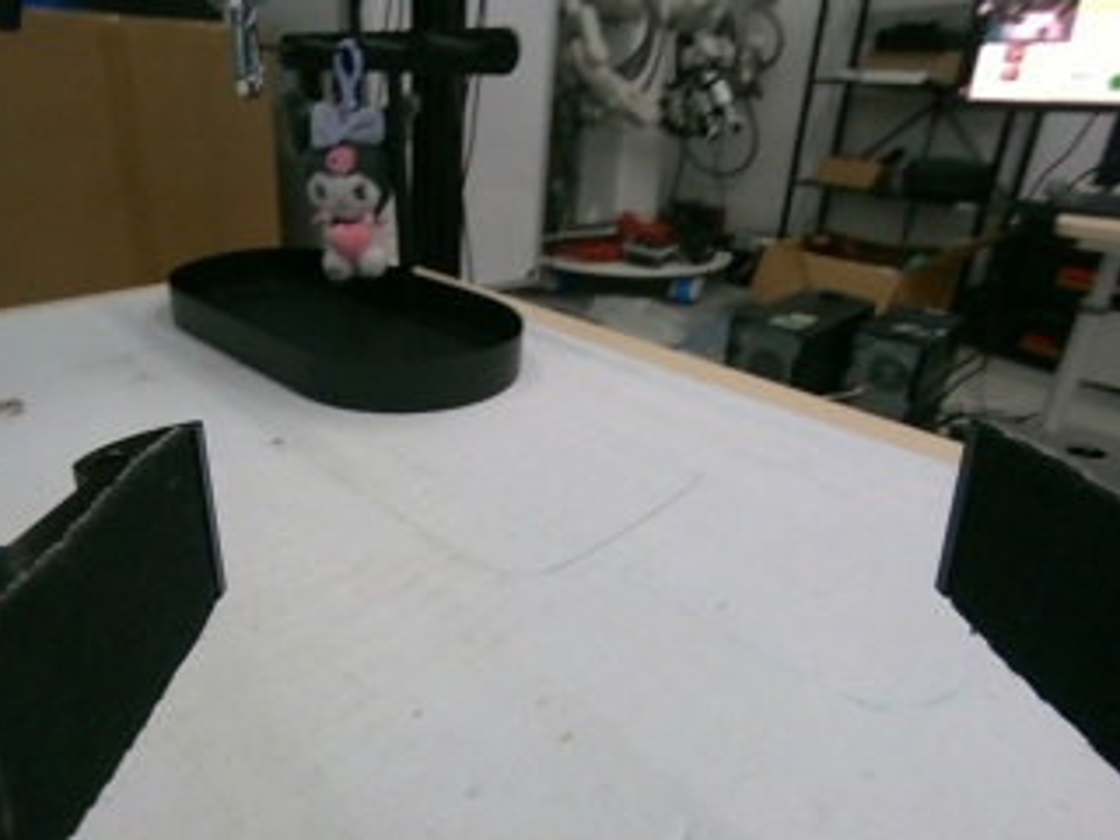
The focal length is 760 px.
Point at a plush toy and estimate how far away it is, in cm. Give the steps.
Pixel: (344, 166)
Edges: (309, 161), (383, 161)
Size in pixels = 383 - 309 = 74 px
True size ≈ 5.1 cm
Depth = focal length × true size / size in pixels = 760 × 5.1 / 74 = 52.4 cm
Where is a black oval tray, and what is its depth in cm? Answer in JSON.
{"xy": [397, 341], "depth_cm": 51.9}
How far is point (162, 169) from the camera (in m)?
1.860
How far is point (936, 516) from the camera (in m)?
0.342
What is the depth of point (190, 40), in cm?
178.3
